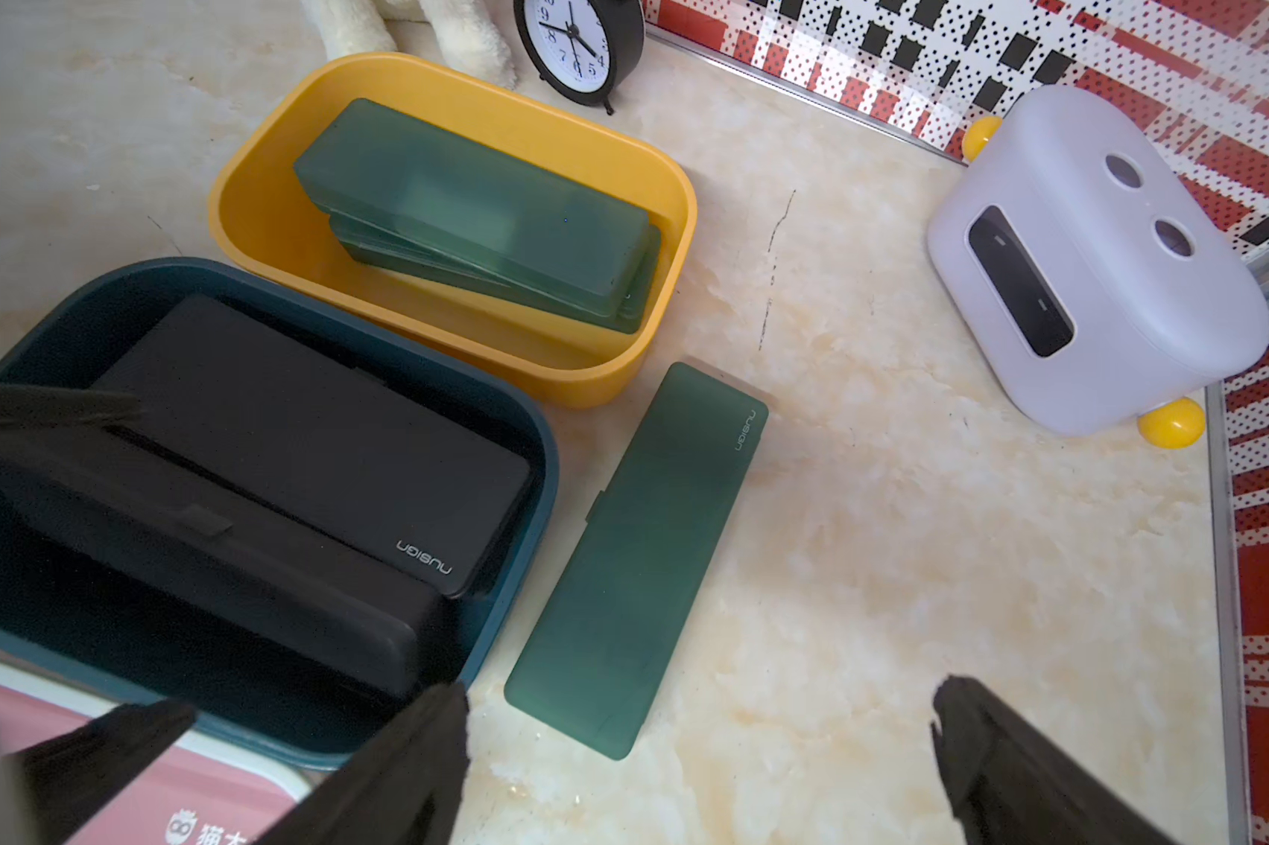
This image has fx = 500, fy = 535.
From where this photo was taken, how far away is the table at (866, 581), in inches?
12.2 inches

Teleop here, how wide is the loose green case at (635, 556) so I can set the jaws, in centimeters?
7.0 centimeters

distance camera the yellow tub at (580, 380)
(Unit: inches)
10.4 inches

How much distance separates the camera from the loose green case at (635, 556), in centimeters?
27.6 centimeters

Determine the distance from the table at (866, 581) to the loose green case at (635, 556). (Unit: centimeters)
14.5 centimeters

